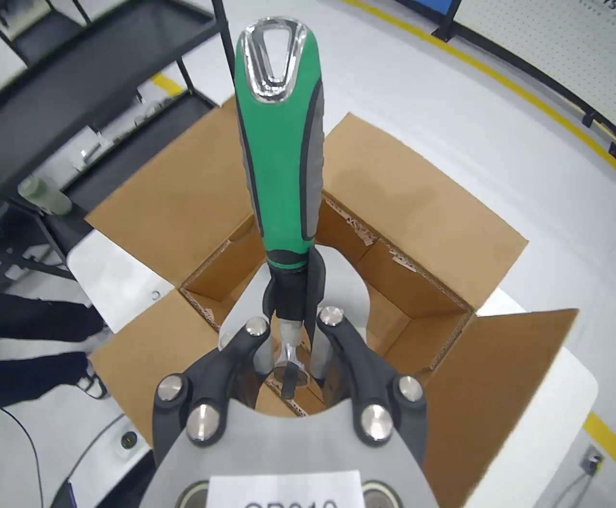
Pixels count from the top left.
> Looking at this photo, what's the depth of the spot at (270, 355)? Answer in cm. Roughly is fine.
9 cm
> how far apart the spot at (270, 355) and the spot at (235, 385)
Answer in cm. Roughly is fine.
2 cm
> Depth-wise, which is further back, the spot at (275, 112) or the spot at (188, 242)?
the spot at (188, 242)
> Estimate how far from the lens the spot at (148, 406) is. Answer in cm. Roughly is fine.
23 cm
